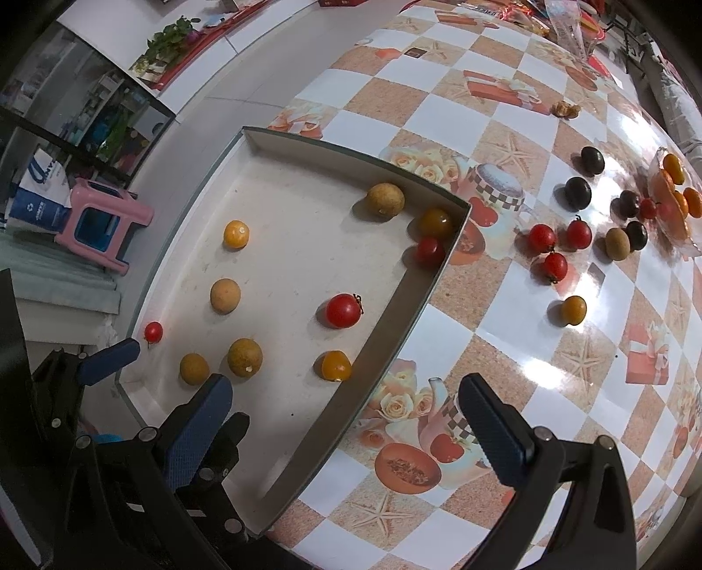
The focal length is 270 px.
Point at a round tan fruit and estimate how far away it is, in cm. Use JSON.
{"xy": [245, 357], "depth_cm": 17.4}
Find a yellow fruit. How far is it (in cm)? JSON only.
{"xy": [237, 230], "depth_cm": 20.0}
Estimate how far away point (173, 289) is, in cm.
23.0
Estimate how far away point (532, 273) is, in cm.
16.6
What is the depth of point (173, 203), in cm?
101.5
